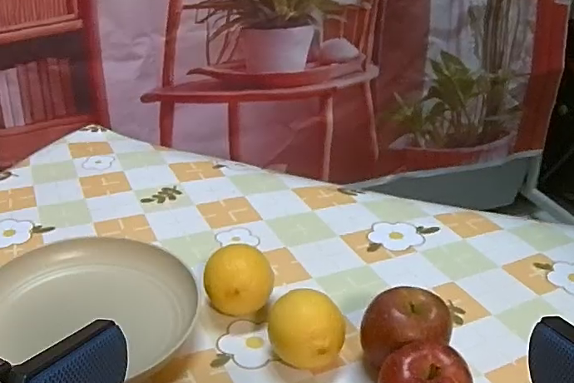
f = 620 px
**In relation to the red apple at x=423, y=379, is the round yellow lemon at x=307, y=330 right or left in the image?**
Left

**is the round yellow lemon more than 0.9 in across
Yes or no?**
Yes

